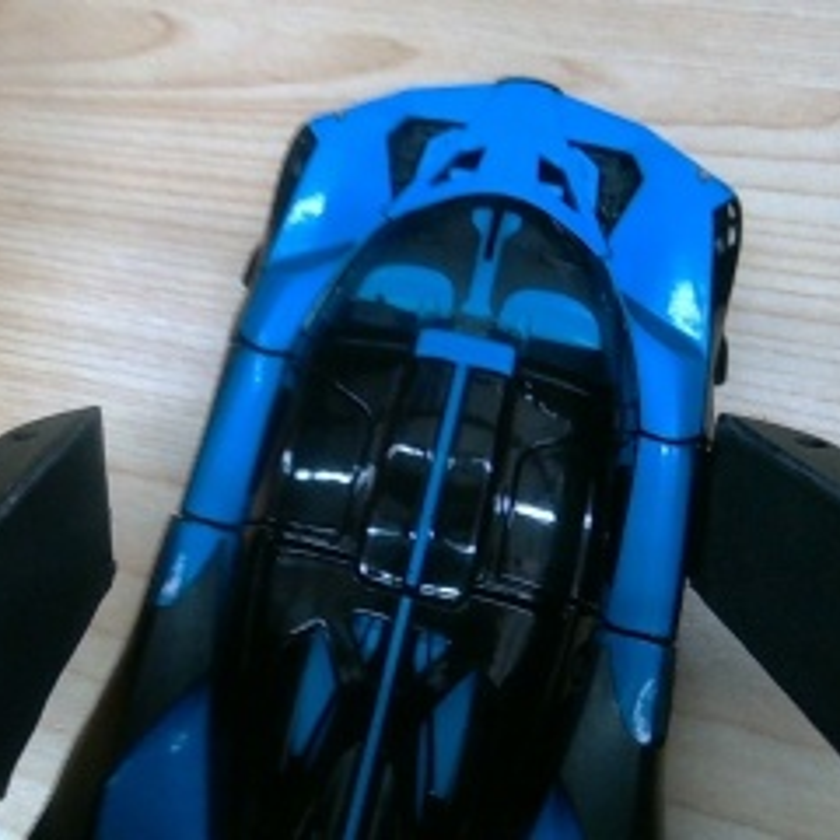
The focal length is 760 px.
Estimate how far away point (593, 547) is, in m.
0.080
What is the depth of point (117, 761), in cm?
7.5
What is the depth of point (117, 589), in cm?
11.2
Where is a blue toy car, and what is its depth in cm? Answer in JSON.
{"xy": [393, 677], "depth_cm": 7.6}
